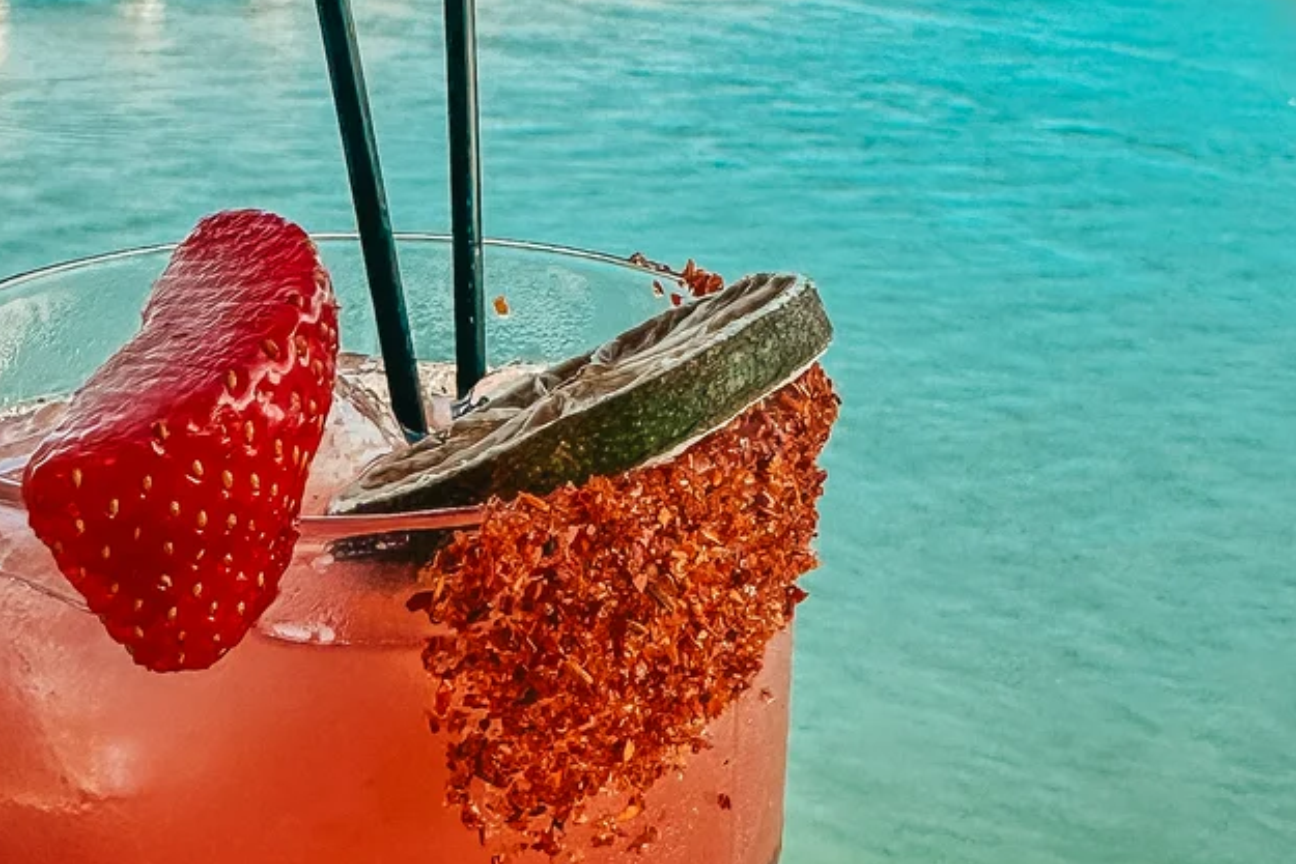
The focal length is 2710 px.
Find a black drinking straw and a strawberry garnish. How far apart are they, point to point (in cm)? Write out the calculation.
Black drinking straw: pixel (349, 100), depth ≈ 25.7 cm
Strawberry garnish: pixel (195, 446), depth ≈ 21.7 cm
Offset across the image ≈ 3.1 cm
Depth offset = 25.7 - 21.7 = 4.0 cm
Straight-line distance = √(offset across the image² + depth offset²) = √(3.1² + 4.0²) = 5.1 cm
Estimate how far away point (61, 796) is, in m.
0.25
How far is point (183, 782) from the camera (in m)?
0.24
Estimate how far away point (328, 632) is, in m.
0.23
